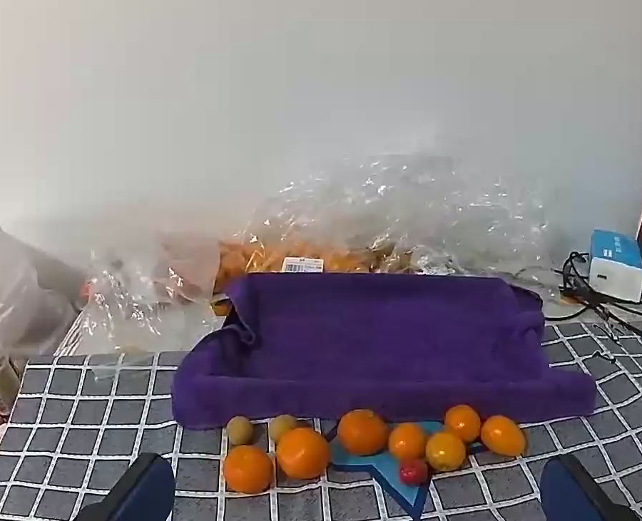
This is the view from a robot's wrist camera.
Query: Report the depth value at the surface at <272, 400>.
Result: approx. 37.4cm
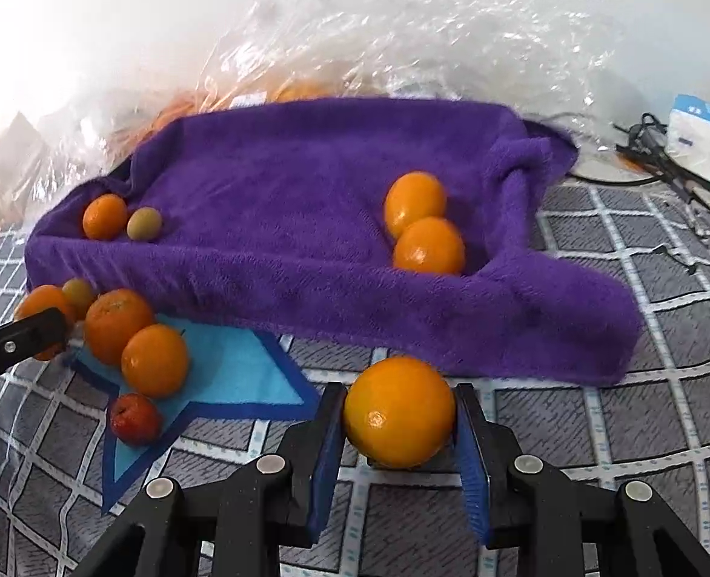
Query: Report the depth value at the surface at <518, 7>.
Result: approx. 25.2cm
